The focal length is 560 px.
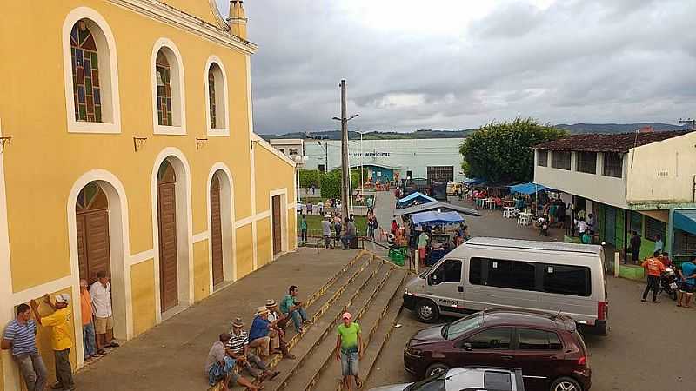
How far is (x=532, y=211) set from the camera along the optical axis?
34.2 metres

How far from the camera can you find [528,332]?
31.6 ft

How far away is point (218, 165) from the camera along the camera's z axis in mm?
14562

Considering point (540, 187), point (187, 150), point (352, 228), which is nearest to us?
point (187, 150)

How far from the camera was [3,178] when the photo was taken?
7781 millimetres

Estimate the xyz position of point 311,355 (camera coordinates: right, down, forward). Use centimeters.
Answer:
(-74, 320, 1106)

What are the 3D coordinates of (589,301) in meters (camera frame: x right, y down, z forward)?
(5.39, 2.36, 12.40)

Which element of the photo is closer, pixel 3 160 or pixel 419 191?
pixel 3 160

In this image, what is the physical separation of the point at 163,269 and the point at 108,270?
78.9 inches

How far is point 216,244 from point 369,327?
4.83m

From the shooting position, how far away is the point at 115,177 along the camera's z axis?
10305 millimetres

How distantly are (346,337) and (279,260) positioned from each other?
9.51 metres

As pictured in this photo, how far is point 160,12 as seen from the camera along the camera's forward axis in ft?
38.0

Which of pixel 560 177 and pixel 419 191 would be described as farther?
pixel 419 191

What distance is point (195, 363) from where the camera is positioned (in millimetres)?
9492

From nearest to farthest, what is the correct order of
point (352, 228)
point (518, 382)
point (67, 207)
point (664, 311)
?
point (518, 382)
point (67, 207)
point (664, 311)
point (352, 228)

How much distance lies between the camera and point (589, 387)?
9586mm

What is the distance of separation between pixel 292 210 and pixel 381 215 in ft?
57.9

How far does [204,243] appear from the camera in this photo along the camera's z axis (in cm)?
1380

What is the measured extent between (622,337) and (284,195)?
11365 millimetres

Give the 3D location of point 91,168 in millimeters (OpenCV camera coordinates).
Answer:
(-4447, -476, 9633)

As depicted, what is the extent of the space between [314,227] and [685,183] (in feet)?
61.8

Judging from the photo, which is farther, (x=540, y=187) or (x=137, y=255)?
(x=540, y=187)
